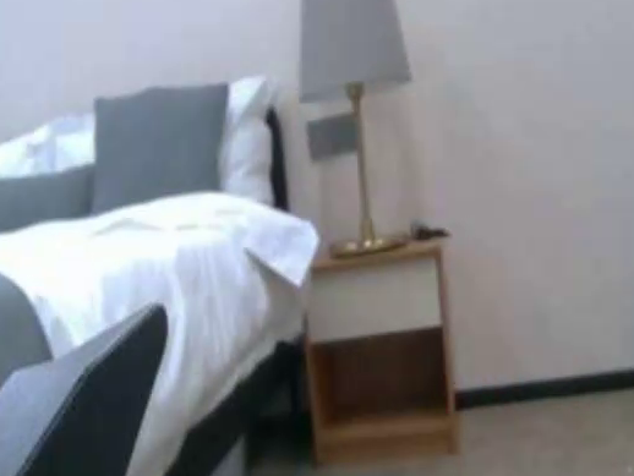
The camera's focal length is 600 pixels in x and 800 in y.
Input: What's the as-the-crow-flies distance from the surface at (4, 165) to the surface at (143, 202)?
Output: 0.7 m
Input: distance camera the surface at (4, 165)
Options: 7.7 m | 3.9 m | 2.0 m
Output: 2.0 m
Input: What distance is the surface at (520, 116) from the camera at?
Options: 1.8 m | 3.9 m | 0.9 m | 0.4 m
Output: 1.8 m
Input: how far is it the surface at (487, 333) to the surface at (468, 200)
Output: 0.3 m
